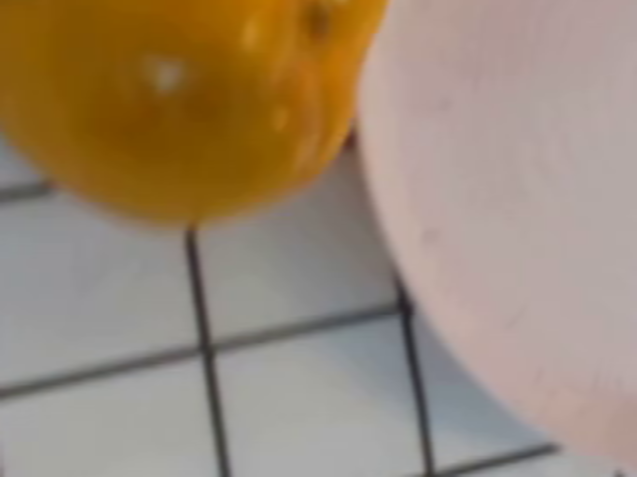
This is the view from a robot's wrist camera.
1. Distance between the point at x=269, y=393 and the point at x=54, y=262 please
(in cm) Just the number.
6.2
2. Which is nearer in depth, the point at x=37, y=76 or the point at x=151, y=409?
point at x=37, y=76
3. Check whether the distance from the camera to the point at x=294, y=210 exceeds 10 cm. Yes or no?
Yes.
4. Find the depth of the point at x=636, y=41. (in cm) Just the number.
29.8
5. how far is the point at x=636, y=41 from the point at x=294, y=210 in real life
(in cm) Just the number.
11.0
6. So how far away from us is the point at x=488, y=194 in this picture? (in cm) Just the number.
28.6
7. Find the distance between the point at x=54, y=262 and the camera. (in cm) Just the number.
26.9
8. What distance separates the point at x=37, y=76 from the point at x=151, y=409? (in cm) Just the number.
9.5
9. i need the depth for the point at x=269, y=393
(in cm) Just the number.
27.5
